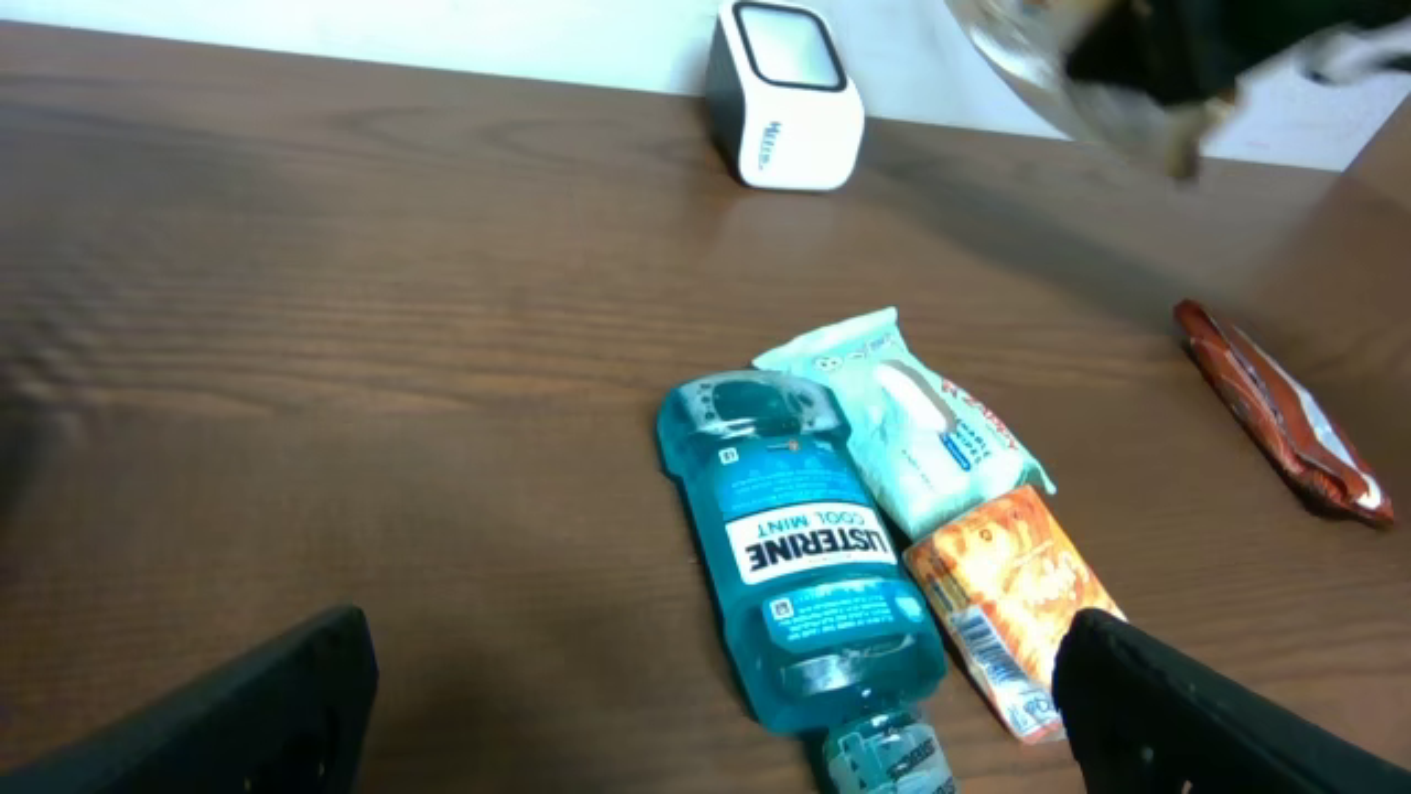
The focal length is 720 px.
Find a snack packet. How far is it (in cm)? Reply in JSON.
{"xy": [1002, 572], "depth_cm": 23.8}
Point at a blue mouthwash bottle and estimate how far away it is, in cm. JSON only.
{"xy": [825, 620], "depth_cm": 21.3}
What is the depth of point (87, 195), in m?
0.338
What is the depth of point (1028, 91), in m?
0.369
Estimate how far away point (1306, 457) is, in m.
0.372
